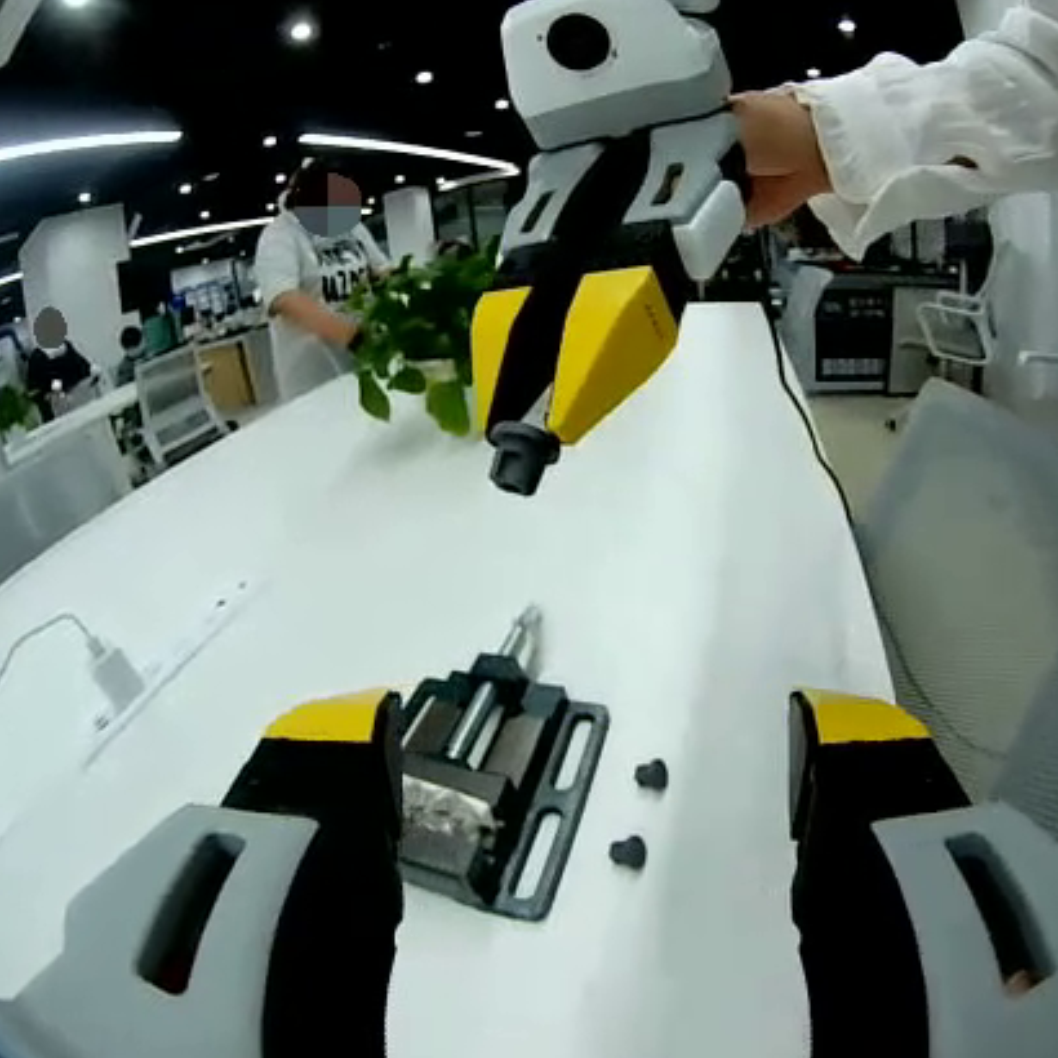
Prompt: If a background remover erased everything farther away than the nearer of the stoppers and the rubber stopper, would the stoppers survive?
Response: No

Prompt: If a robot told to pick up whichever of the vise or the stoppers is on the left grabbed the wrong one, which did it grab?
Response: The stoppers

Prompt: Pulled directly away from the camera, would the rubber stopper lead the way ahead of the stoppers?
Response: No

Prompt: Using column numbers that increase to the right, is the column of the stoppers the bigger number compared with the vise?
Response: Yes

